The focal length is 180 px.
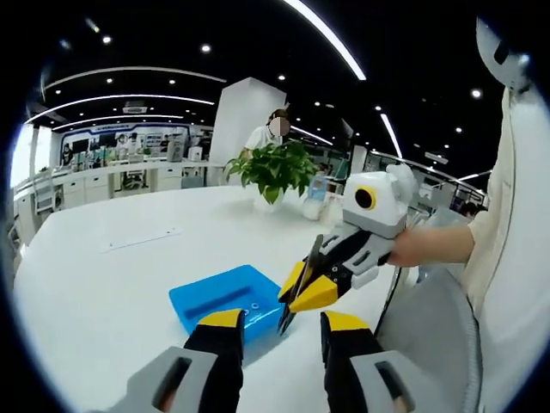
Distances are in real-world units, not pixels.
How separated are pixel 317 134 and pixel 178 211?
512.0cm

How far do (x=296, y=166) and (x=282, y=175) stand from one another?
7.0cm

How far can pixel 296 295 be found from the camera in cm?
16.5

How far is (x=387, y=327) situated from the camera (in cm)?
26.2

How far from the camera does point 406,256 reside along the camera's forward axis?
19.7 cm

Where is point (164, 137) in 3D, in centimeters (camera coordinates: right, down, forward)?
(-339.7, -241.4, 386.7)

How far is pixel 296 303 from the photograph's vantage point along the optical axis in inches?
6.05

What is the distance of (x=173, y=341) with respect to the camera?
0.619 ft

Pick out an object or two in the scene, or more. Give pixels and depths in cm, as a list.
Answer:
- tweezers [302,280]: 16.7 cm
- container [216,297]: 28.9 cm

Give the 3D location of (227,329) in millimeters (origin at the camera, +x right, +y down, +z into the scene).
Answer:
(-30, 56, 79)

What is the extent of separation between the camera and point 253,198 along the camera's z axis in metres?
1.01

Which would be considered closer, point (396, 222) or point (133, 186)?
point (396, 222)

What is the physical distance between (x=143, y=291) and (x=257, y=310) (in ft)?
0.76

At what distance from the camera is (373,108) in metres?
2.93

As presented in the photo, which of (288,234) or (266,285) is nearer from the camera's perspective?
(266,285)

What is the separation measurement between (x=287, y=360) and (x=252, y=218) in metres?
0.57

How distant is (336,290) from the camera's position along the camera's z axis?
0.510 feet

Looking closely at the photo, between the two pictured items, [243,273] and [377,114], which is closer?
[243,273]
